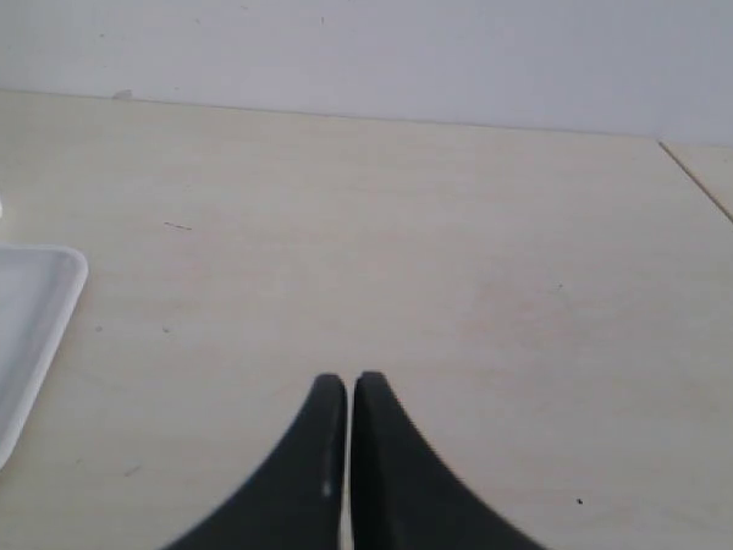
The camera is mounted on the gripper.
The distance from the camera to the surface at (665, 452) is 33.2 cm.
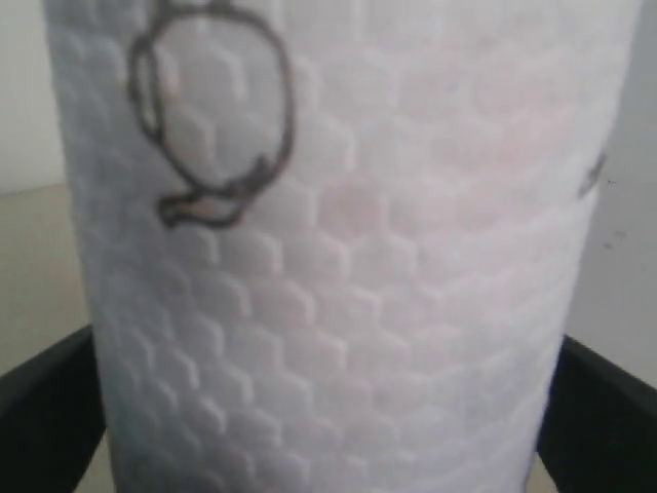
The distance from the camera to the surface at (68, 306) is 45.7 cm.
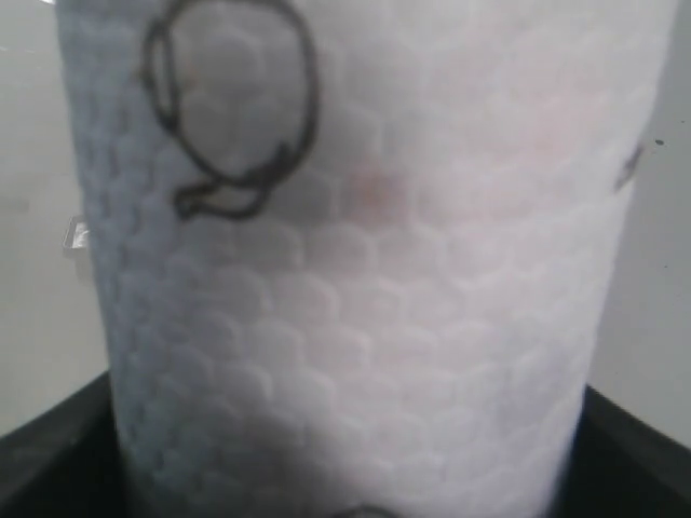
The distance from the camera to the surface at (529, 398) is 6.6 cm.
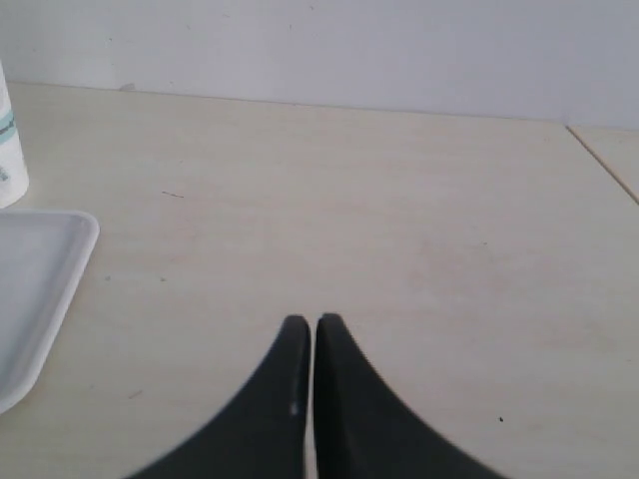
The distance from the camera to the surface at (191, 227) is 43.1 cm.
